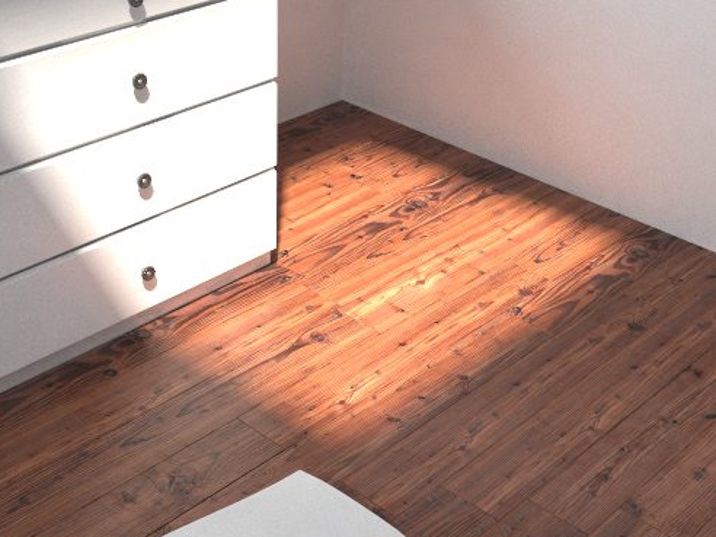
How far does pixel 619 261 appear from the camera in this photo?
3.03 m

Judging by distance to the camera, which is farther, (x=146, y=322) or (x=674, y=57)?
(x=674, y=57)

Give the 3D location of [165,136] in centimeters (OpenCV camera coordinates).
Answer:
(-38, -27, 254)

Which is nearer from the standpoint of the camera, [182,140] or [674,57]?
[182,140]

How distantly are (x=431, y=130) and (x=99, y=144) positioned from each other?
1.37 m

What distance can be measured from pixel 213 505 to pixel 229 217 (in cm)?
72

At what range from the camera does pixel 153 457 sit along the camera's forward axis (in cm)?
238

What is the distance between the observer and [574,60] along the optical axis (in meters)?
3.16

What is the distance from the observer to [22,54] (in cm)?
224

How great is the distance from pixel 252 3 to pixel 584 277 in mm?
1010

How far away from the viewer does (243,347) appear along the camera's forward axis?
268cm

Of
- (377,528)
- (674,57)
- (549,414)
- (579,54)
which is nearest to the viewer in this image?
(377,528)

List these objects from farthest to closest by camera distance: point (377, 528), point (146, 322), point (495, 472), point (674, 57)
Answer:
point (674, 57)
point (146, 322)
point (495, 472)
point (377, 528)

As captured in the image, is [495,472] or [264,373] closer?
[495,472]

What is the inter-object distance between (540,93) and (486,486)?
51.0 inches

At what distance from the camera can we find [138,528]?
2218 mm

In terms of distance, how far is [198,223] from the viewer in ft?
8.87

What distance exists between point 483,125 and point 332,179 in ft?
1.48

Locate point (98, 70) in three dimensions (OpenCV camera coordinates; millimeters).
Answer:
(-478, -367, 2352)

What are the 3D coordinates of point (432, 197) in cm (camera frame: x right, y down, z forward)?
(19, -19, 329)

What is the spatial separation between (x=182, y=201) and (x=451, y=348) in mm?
640

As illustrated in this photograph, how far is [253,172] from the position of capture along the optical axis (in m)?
2.77

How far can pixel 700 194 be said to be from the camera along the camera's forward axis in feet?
9.98
